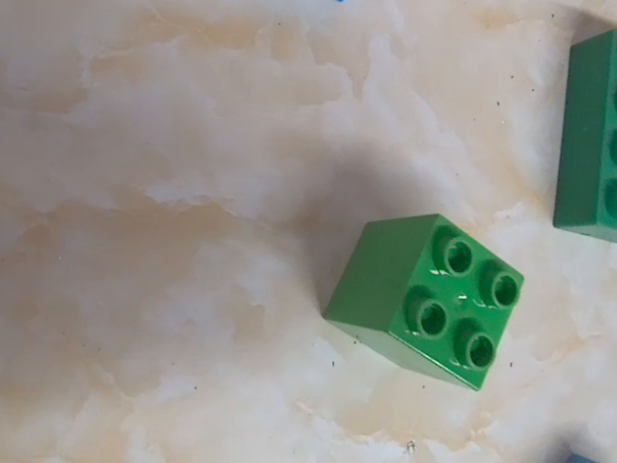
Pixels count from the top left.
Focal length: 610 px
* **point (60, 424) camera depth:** 15.0cm
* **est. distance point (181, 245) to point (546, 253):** 12.8cm
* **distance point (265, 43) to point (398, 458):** 12.4cm
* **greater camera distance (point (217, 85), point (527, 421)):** Point (527, 421)
